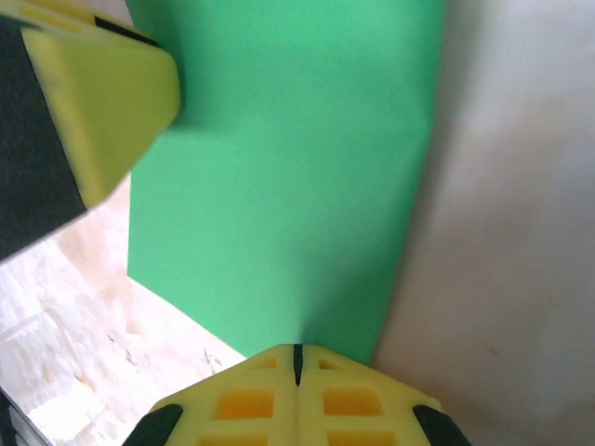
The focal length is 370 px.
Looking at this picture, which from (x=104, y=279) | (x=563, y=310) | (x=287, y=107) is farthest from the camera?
(x=104, y=279)

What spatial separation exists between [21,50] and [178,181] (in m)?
0.055

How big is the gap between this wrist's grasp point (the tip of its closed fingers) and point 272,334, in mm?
12

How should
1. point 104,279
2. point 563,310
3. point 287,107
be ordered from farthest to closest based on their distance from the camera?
1. point 104,279
2. point 287,107
3. point 563,310

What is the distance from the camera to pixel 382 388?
69mm

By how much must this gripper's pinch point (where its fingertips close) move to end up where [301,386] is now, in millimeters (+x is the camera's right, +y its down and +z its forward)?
(0, -5, -23)

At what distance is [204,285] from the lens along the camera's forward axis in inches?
4.47

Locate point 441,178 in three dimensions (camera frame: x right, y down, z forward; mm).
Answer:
(26, -9, 66)

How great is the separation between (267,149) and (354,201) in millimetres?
25

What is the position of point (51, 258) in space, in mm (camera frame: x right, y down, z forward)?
(-124, 16, 183)

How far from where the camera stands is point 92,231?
5.93 inches

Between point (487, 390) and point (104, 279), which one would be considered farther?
point (104, 279)

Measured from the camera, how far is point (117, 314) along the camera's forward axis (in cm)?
15.3

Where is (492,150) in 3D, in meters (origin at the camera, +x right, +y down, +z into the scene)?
(0.032, -0.013, 0.060)

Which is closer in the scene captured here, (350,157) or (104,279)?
(350,157)

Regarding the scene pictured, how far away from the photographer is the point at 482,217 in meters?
0.064

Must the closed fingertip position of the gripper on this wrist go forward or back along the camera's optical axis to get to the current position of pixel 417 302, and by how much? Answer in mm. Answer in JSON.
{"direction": "back", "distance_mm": 19}

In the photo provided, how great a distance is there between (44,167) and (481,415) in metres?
0.097

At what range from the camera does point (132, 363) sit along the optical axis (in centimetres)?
15.5

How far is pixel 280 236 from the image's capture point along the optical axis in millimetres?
91

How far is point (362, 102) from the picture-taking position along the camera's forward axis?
70mm

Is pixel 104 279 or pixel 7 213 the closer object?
pixel 7 213

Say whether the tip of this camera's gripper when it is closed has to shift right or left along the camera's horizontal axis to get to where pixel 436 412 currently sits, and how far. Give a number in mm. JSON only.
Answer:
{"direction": "right", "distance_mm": 23}

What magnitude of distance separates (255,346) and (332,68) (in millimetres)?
76

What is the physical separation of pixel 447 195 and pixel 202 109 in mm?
65

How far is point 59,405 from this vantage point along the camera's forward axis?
227 mm

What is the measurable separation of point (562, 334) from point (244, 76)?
0.081 m
